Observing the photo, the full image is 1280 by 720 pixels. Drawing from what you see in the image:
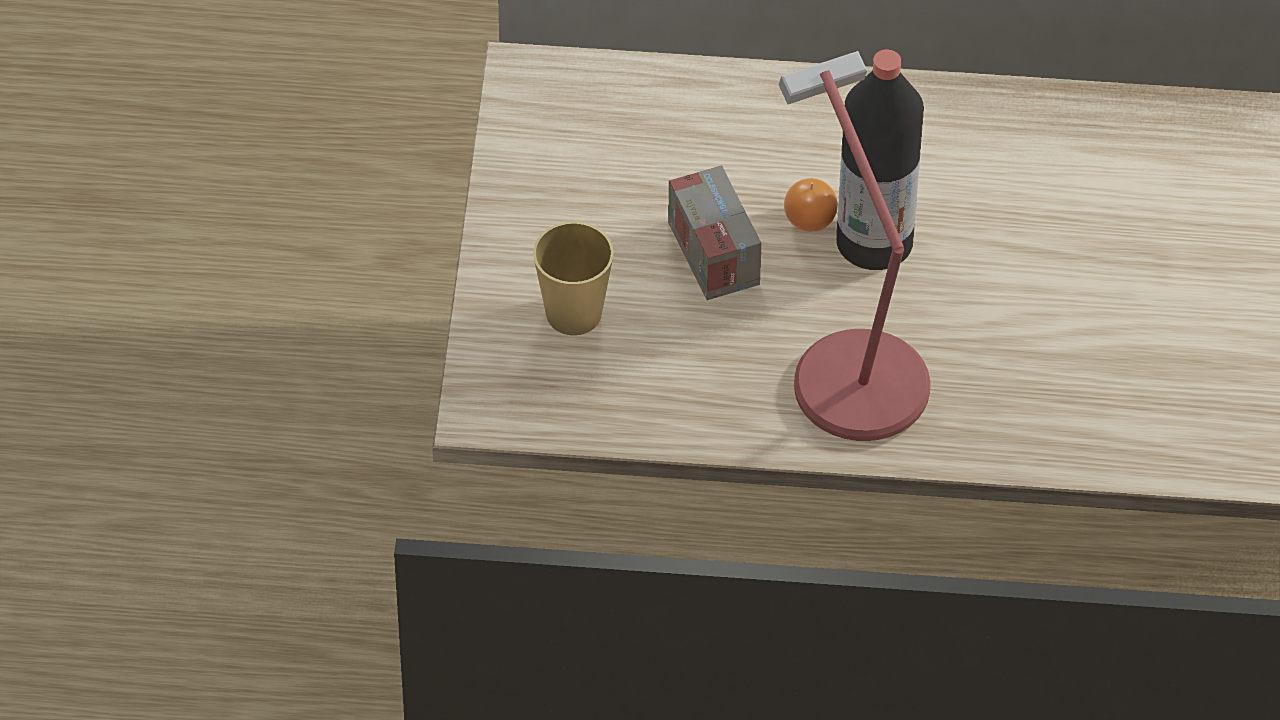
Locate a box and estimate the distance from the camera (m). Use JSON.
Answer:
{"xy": [714, 232], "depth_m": 5.374}

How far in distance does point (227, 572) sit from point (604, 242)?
3.451 feet

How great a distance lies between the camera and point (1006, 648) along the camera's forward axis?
507.4 cm

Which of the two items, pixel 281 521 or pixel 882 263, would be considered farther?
pixel 281 521

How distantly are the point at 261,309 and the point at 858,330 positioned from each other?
130.9 centimetres

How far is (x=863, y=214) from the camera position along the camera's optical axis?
211.29 inches

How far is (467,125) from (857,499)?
32.43 inches

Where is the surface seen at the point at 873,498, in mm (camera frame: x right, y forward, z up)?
(304, 6248, -180)

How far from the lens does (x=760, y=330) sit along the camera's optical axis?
17.670 ft

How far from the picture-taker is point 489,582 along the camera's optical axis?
16.589 feet

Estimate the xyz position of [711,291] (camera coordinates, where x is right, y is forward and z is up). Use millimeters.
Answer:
(81, 5401, 77)

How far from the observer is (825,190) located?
214.24 inches

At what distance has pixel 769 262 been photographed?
5446mm

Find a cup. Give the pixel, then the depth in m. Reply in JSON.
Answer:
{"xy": [573, 275], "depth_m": 5.395}

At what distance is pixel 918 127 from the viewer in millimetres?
5275

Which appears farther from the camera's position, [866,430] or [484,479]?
[484,479]

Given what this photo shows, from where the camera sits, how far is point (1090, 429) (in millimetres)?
5303

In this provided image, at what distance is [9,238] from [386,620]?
822 mm
